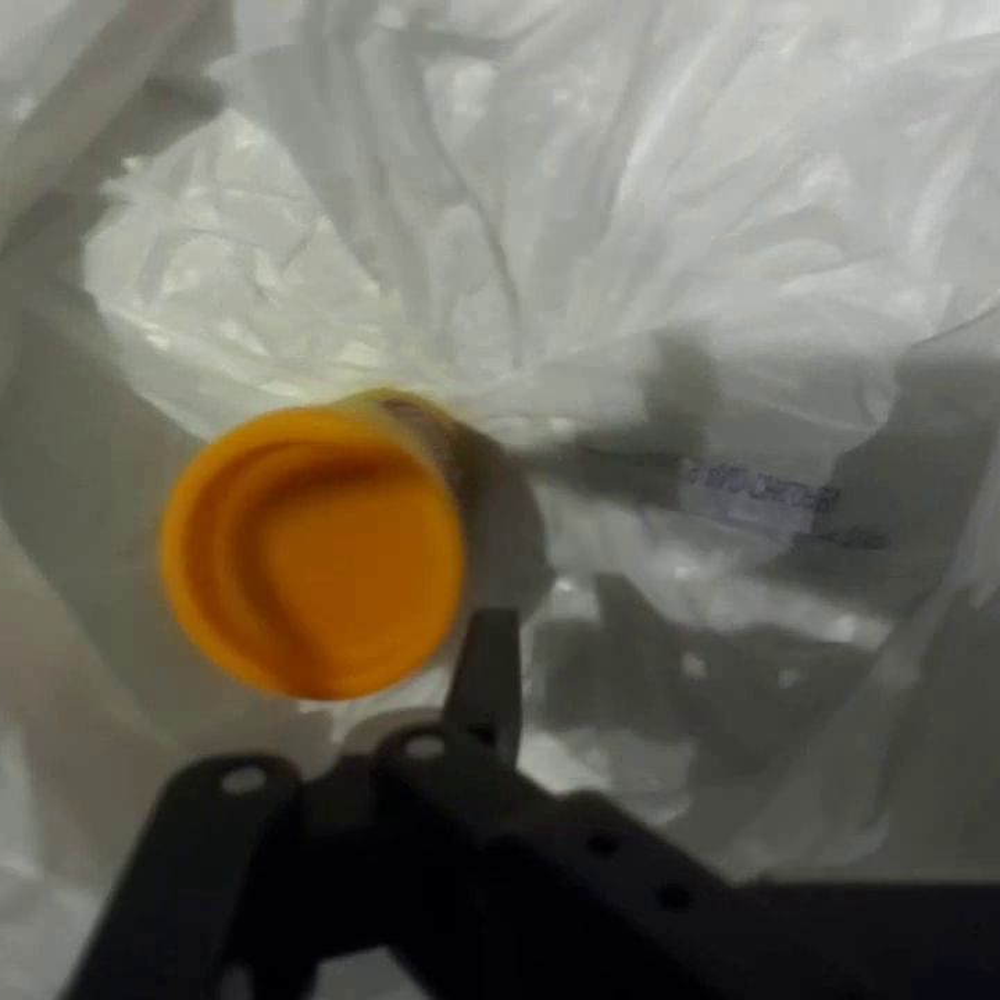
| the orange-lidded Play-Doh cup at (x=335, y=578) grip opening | 5.1cm |
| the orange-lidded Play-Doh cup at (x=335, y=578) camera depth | 17.3cm |
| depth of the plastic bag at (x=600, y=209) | 20.1cm |
